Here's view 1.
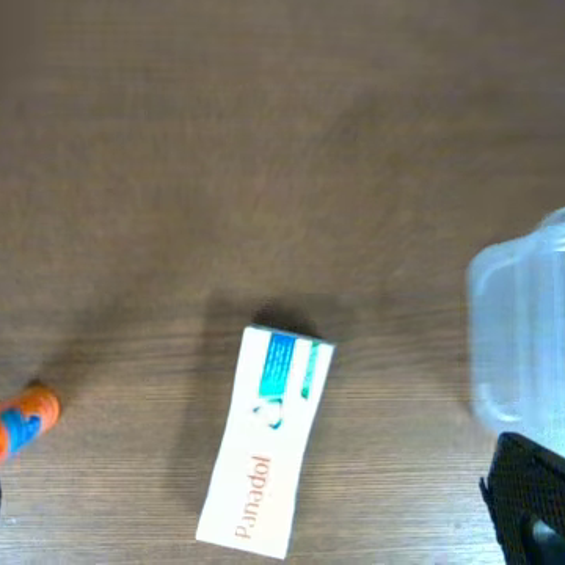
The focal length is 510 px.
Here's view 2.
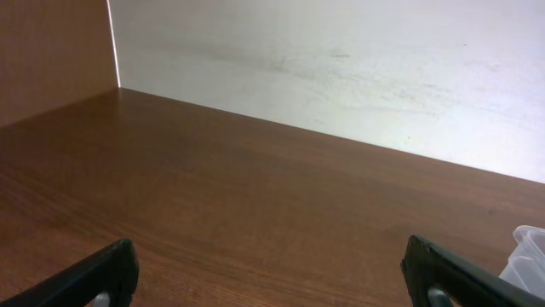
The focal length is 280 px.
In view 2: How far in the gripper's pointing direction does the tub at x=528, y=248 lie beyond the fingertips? 10.8 cm
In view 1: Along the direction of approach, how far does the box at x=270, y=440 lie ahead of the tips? 13.9 cm
